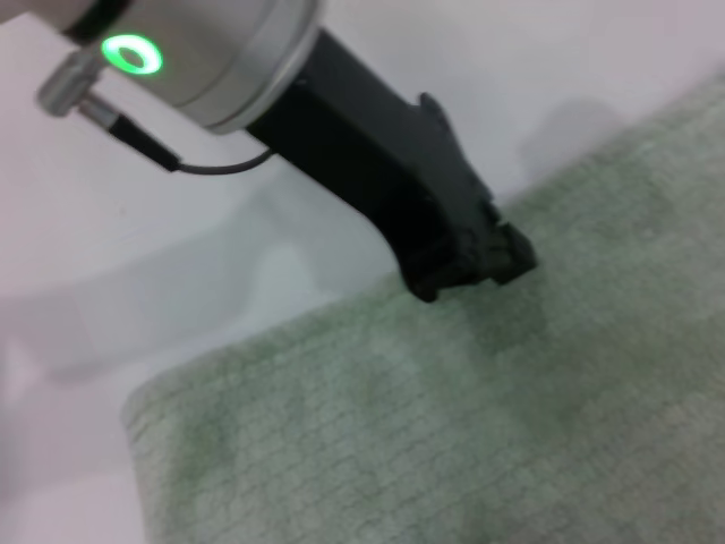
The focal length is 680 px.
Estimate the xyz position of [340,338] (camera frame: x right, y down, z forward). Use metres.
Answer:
(-0.013, 0.029, 0.304)

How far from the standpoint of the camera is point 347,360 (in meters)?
0.30

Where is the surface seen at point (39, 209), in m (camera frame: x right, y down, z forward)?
(-0.191, -0.037, 0.400)

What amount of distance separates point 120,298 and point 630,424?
24.6cm

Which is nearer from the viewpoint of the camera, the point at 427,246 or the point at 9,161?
the point at 427,246

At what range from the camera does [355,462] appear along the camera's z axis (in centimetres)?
27.4

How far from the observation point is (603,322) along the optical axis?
0.29m

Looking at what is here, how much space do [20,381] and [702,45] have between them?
0.39 m

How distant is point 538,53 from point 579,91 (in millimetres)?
40

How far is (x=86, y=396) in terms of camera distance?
0.32 metres

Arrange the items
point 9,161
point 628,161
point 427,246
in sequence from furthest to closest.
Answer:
1. point 9,161
2. point 628,161
3. point 427,246

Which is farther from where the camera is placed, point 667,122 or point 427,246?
point 667,122

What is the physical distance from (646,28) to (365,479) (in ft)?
0.96

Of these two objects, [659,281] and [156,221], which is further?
[156,221]

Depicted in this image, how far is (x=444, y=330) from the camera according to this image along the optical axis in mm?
298

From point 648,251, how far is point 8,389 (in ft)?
1.00

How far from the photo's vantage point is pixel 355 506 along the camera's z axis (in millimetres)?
265

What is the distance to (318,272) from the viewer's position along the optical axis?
334mm

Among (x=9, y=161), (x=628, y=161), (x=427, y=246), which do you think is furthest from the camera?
(x=9, y=161)

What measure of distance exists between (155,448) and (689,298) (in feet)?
0.75

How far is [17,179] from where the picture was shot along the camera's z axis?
1.370 feet

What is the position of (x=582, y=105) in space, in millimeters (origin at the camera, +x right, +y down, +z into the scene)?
(110, -87, 359)

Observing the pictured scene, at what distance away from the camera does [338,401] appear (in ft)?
0.95
